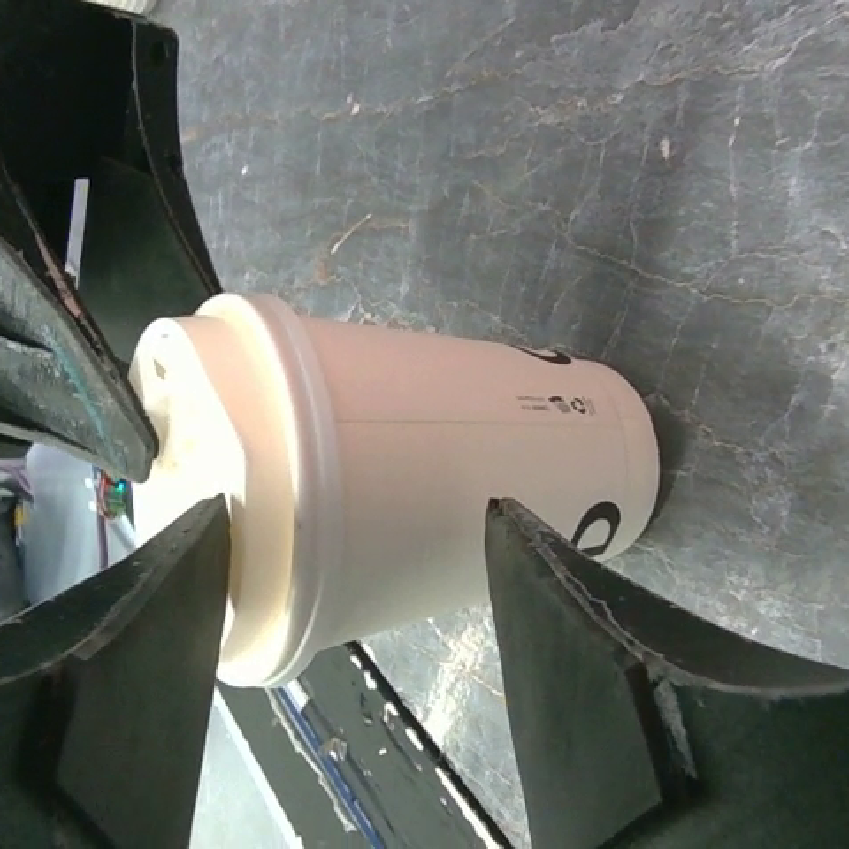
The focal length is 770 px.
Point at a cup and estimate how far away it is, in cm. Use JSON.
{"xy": [361, 428], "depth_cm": 14.9}
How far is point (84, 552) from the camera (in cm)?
69.1
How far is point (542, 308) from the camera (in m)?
0.246
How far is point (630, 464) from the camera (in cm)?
20.0
